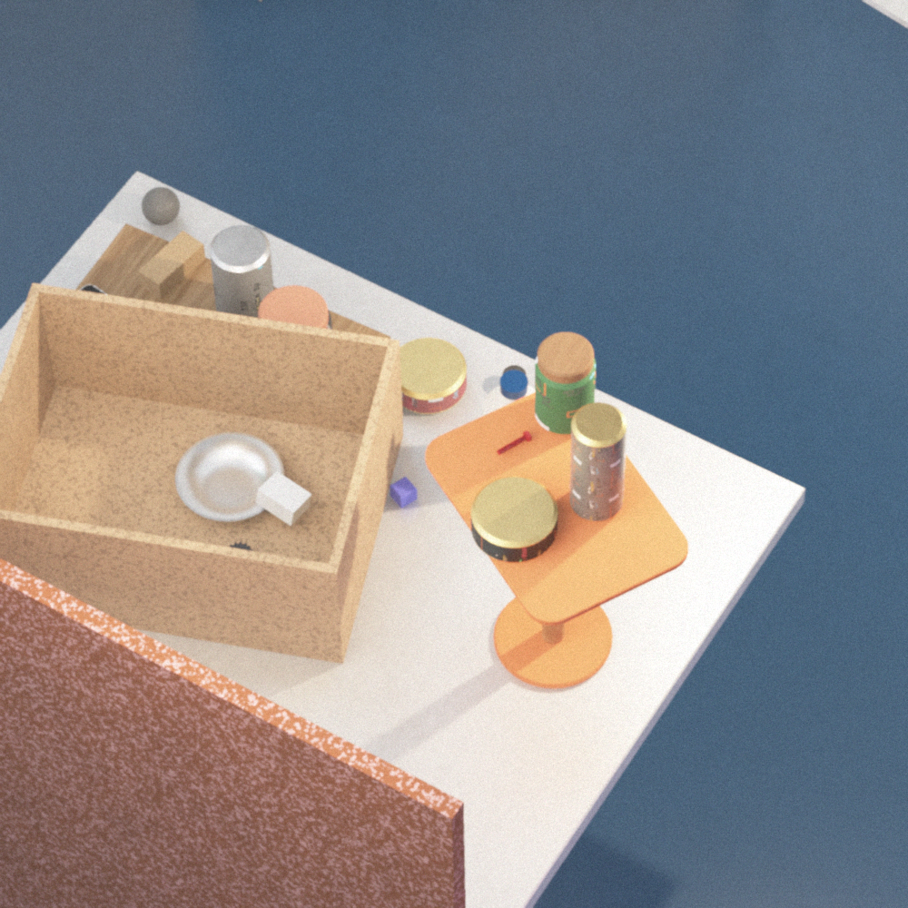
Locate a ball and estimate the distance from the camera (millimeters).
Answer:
(160,206), 3989 millimeters

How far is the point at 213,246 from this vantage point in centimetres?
384.7

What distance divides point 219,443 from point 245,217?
1122 mm

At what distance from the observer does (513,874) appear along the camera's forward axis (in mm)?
3530

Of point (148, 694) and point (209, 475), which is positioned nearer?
point (148, 694)

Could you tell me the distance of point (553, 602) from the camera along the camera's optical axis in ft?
11.20

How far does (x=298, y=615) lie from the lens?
3.62 meters

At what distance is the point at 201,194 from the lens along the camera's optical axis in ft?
16.14

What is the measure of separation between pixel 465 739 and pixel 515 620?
0.15 meters

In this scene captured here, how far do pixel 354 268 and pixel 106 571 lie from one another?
1.29 metres

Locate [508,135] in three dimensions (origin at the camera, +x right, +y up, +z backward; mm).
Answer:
(77, 449, -4974)

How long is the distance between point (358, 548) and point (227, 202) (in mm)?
1350

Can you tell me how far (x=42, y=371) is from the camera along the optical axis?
3819mm

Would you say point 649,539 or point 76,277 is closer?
point 649,539

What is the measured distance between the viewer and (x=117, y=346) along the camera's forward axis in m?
3.80

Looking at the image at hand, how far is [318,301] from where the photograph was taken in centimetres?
380.5

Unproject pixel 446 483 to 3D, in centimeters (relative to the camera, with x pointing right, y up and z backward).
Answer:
(-0.8, -2.9, -349.7)

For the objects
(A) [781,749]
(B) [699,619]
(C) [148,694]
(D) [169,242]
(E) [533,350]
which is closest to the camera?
(C) [148,694]

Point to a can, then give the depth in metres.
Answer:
(597, 461), 3.380 metres
